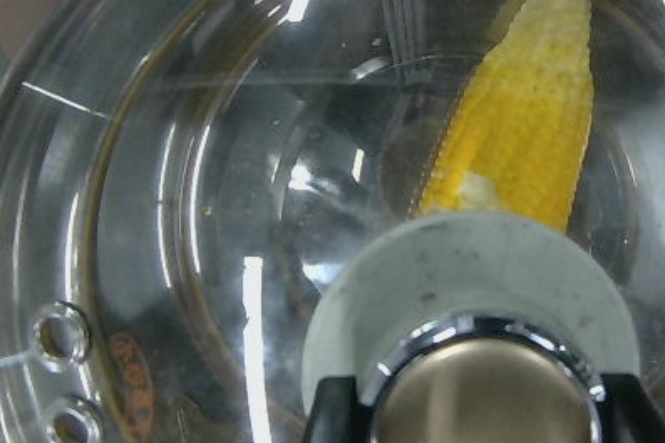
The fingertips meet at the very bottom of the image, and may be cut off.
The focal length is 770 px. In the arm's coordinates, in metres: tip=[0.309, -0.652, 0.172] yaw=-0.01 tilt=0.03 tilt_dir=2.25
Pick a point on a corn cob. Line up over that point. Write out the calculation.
Corn cob: pixel (513, 145)
Going straight down, the gripper lands at: (478, 422)
Error right in the image ≈ 0.015 m
Error up in the image ≈ 0.050 m
Image right, in the arm's axes = (cos(yaw), sin(yaw)) = (cos(-0.01), sin(-0.01)) = (1.000, -0.010)
Image up, in the arm's axes = (-sin(yaw), cos(yaw)) = (0.010, 1.000)
Move = error right * image right + error up * image up = 0.015 * (1.000, -0.010) + 0.050 * (0.010, 1.000) = (0.015, 0.050) m
Target = tip + move = (0.309, -0.652) + (0.015, 0.050) = (0.324, -0.602) m
Distance to move = sqrt(0.015^2 + 0.050^2) = 0.052 m
Lined up before the move (within 0.02 m)? 0.052 >= 0.02, so no
